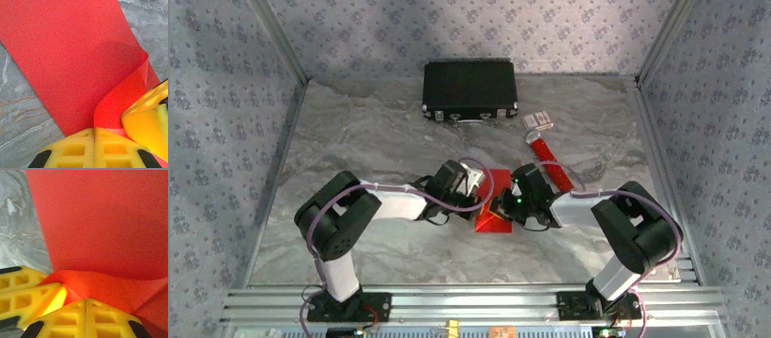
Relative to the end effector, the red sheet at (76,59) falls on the left.
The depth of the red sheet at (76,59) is 9.8cm.
